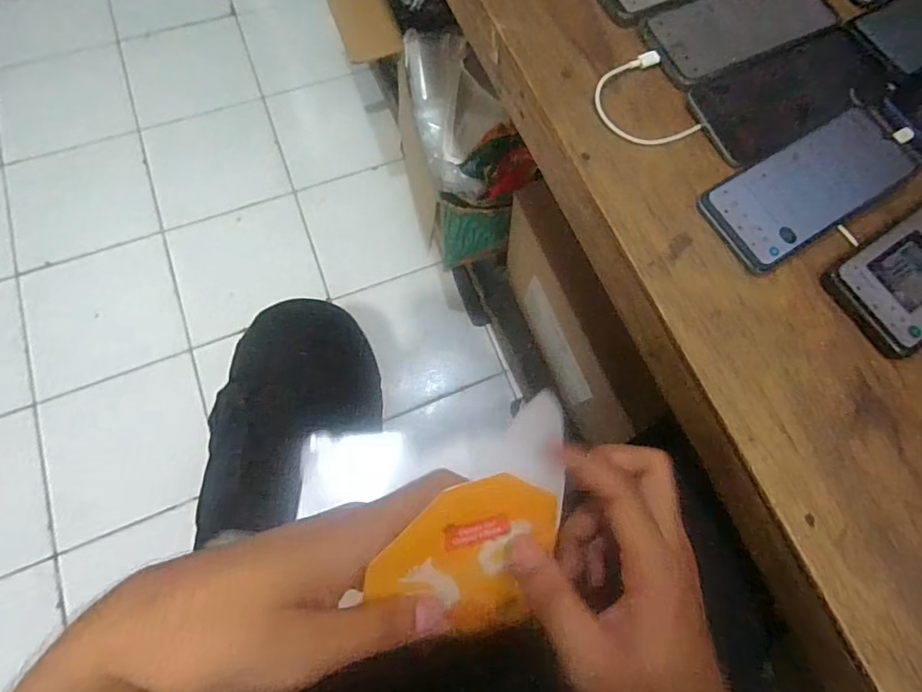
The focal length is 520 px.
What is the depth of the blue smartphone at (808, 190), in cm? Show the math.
Edge pixels: (724, 241), (890, 134)
Real size across the line of sight ≈ 15.1 cm
Size in the image = √((890 − 724)² + (241 − 134)²) = 197 px
Distance = focal length × real size / size in the image = 520 × 15.1 / 197 = 39.9 cm
